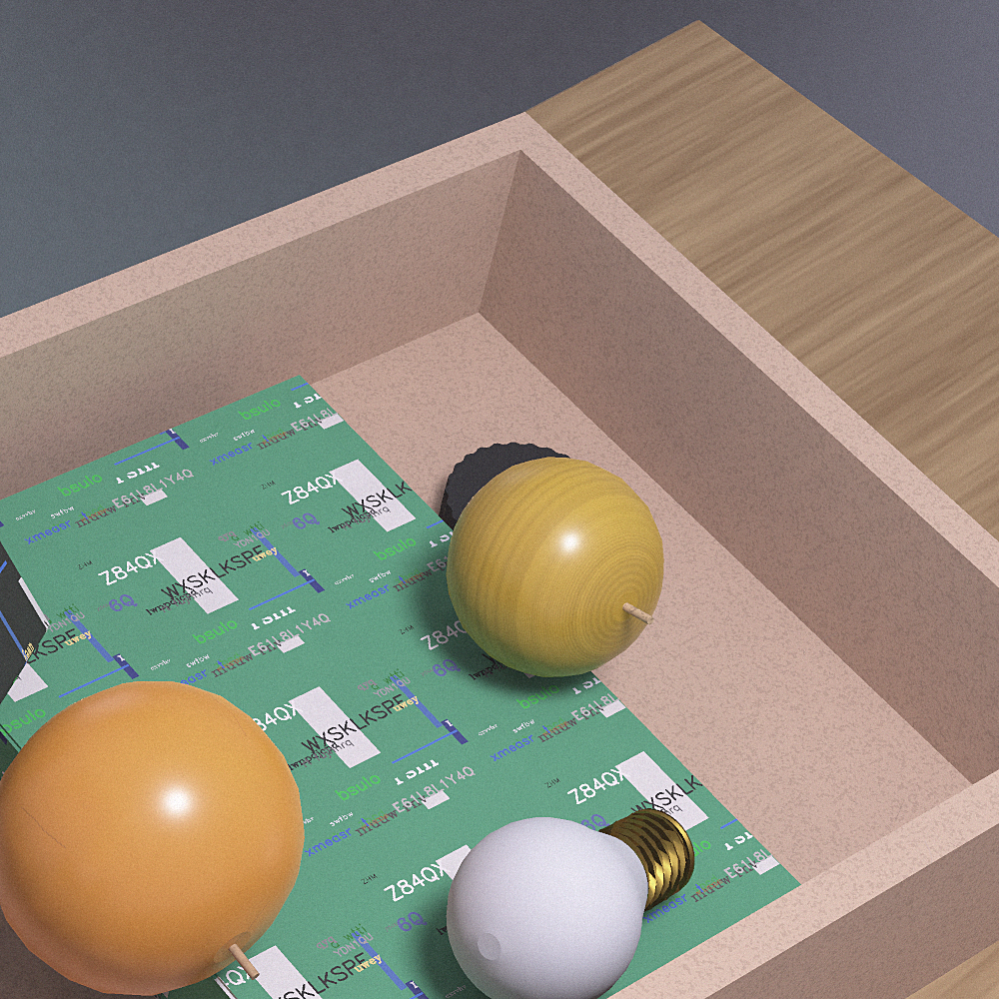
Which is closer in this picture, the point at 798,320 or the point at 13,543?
the point at 13,543

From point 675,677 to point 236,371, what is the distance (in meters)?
0.169

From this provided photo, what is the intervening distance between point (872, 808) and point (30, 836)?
0.296 metres

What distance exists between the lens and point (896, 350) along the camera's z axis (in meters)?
1.271

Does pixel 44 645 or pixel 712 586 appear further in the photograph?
pixel 712 586

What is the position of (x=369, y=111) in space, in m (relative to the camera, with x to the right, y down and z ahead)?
(-0.081, -0.241, 2.284)

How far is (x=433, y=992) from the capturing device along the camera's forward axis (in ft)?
3.252

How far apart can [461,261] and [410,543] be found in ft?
0.447

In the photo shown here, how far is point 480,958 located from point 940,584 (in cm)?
22.0

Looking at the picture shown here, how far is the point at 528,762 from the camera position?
1056 mm

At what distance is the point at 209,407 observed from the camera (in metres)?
1.165

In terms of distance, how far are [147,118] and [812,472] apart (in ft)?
3.833

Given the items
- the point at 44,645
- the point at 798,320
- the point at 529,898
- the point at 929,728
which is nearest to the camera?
the point at 529,898

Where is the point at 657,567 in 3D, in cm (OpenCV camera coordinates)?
(4.6, 2.0, 105.9)

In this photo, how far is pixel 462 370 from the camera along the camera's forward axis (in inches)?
47.86

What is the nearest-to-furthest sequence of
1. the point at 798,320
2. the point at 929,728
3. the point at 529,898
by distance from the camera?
the point at 529,898 → the point at 929,728 → the point at 798,320

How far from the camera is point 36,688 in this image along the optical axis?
1.040m

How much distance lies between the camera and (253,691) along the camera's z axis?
105.5cm

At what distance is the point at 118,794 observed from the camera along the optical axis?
36.31 inches

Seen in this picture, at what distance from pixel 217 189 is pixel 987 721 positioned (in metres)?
1.164

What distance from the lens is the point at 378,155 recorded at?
2.256 m

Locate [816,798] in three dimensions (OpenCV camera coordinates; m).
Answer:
(0.096, 0.090, 1.112)
